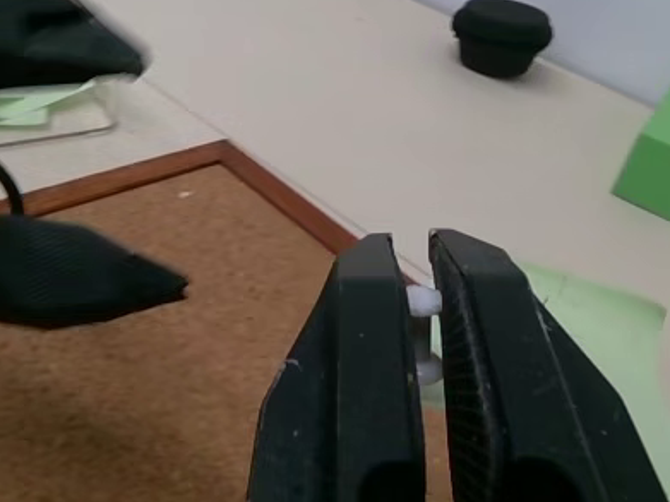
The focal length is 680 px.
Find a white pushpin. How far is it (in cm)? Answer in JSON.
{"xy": [427, 300], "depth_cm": 8.9}
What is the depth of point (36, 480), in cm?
20.1
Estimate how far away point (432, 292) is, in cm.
9.1
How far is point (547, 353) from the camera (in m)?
0.068
